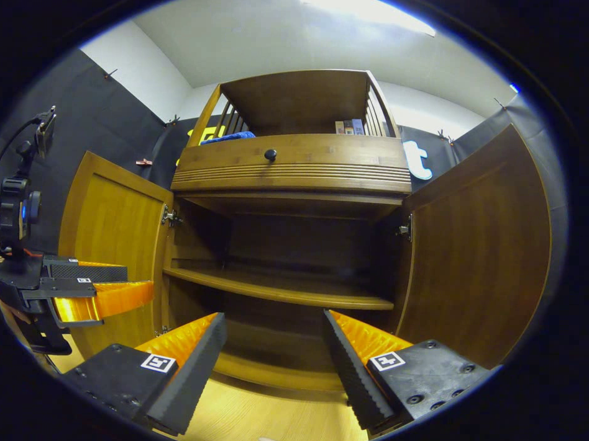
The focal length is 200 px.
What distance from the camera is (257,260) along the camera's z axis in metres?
0.711

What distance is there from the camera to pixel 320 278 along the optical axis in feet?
2.091

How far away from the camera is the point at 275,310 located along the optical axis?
0.689 meters

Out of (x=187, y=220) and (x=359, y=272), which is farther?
(x=359, y=272)

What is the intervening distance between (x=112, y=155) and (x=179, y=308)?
0.962 metres

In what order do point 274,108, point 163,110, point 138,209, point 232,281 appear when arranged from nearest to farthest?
point 138,209 → point 232,281 → point 274,108 → point 163,110

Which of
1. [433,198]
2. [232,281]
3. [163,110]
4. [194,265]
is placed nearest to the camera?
[433,198]

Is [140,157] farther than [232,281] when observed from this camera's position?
Yes

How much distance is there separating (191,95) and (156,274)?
2.287 metres

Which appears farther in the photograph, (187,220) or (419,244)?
(187,220)

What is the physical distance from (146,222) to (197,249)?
0.224m

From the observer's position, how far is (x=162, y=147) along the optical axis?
100.6cm

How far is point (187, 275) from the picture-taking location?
0.400 meters

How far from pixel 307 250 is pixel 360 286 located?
0.241 meters

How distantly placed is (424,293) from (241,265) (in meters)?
0.623

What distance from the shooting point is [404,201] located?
13.71 inches

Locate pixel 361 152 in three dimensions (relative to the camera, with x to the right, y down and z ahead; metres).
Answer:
(0.143, -0.162, 0.381)

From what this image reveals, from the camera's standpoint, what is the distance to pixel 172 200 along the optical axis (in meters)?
0.442

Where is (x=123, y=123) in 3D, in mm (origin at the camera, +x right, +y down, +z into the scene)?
(-949, -656, 689)

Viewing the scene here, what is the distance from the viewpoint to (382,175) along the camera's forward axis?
357 mm

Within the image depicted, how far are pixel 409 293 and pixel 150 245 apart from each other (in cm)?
54.9

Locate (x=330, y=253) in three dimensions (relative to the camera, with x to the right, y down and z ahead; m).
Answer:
(0.129, 0.130, 0.685)

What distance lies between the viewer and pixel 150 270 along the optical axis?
369 millimetres
